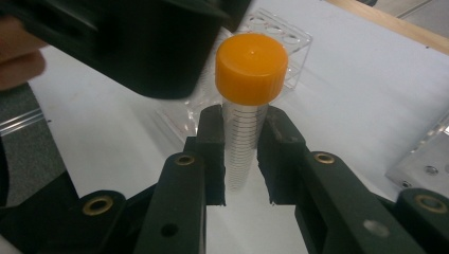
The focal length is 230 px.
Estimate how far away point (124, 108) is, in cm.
26.7
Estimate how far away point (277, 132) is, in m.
0.077
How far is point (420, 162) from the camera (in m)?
0.187
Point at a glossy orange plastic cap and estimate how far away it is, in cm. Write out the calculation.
Position in the image: (251, 59)
Opposite edges: (252, 34), (252, 105)
Apparent span = 105 − 34 = 71 px
Real span ≈ 1.9 cm
Distance from the camera = focal length × real span ÷ apparent span = 230 × 1.9 ÷ 71 = 6.2 cm
